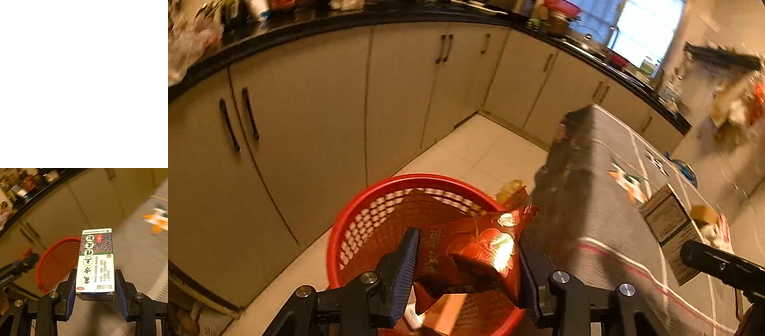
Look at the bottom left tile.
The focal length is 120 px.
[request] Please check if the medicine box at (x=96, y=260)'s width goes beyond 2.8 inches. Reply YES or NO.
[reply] NO
